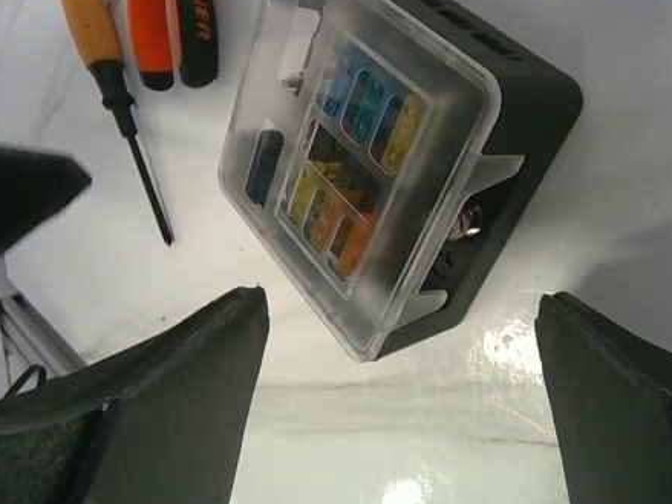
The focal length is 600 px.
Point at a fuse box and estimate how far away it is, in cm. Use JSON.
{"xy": [397, 134], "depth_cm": 13.1}
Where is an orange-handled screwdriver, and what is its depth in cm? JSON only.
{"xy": [88, 13], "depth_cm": 32.5}
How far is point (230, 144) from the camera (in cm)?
18.6
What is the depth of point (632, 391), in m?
0.088
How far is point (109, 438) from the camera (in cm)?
7.1
